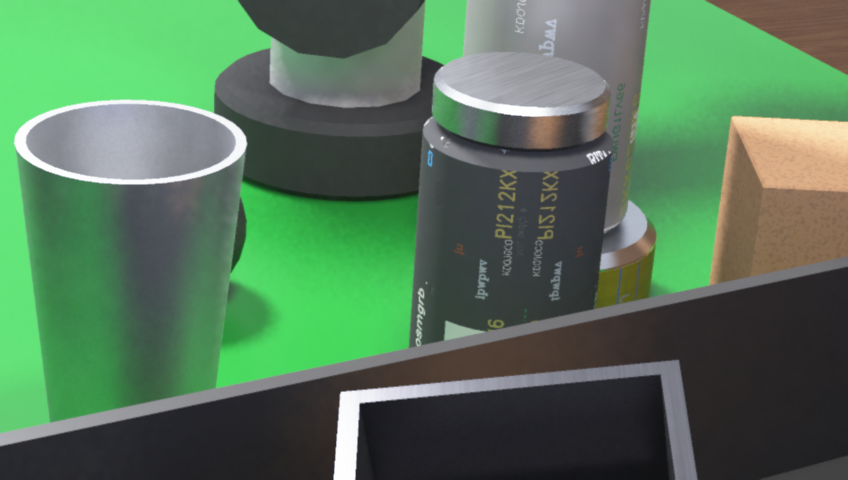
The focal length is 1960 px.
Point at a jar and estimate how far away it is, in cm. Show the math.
Position in the image: (510, 195)
Edges: (419, 196), (605, 209)
Apparent size = √((605 − 419)² + (209 − 196)²) = 186 px
Physical size ≈ 6.1 cm
Depth = focal length × physical size ÷ apparent size = 1960 × 6.1 ÷ 186 = 64.3 cm
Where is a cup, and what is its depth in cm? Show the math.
Position in the image: (129, 248)
Edges: (30, 267), (233, 242)
Apparent size = √((233 − 30)² + (267 − 242)²) = 205 px
Physical size ≈ 6.0 cm
Depth = focal length × physical size ÷ apparent size = 1960 × 6.0 ÷ 205 = 57.4 cm
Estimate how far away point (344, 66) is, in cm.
82.6
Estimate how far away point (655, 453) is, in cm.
50.8
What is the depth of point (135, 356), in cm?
57.6
